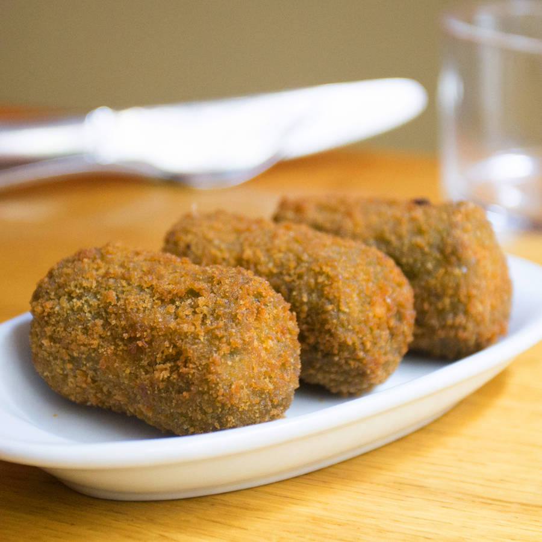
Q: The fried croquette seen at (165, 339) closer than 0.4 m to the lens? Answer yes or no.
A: Yes.
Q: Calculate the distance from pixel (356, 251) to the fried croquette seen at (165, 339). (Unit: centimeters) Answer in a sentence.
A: The distance from pixel (356, 251) to the fried croquette seen at (165, 339) is 6.2 cm.
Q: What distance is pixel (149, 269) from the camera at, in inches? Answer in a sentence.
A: The distance from the camera to pixel (149, 269) is 11.7 in.
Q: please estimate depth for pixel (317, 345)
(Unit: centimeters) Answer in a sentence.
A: The range from the camera to pixel (317, 345) is 30.6 cm.
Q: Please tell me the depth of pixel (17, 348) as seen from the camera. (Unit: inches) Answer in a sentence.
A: The camera is separated from pixel (17, 348) by 12.1 in.
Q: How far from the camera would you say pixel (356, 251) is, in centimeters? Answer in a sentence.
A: Pixel (356, 251) lies at roughly 31.8 cm from the camera.
